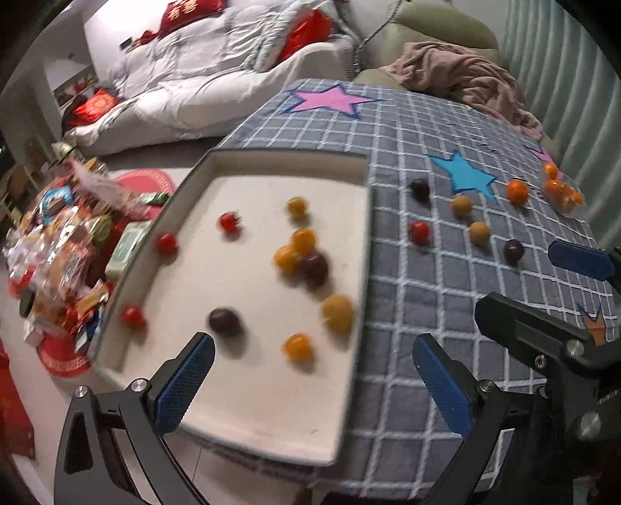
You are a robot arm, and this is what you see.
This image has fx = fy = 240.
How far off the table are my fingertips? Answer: I'd estimate 5.4cm.
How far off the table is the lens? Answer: It's 18.4cm up.
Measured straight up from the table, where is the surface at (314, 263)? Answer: Its height is 2.1cm.
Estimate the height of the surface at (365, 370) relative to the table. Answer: It's 0.0cm up.
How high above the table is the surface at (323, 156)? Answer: It's 2.6cm up.
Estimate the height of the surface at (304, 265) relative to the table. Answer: It's 1.9cm up.
